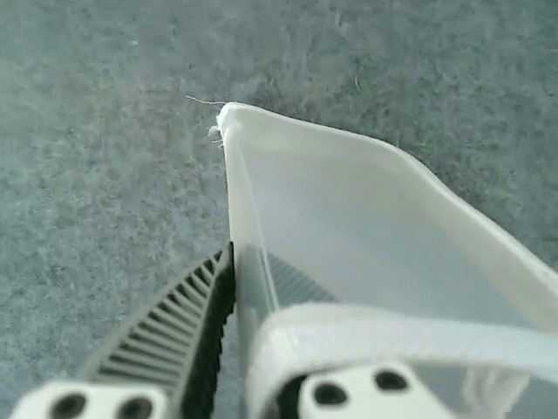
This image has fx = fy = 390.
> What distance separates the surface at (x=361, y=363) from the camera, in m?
0.082 m.
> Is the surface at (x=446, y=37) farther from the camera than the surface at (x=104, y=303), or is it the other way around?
The surface at (x=446, y=37).
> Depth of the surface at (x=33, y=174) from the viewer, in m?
0.302 m.
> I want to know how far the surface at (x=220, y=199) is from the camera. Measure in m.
0.306 m.
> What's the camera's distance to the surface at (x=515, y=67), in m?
0.338 m.
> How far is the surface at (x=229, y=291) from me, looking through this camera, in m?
0.127 m.
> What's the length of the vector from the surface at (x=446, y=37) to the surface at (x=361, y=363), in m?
0.344 m.
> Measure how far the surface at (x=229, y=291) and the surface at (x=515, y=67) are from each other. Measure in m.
0.339 m.
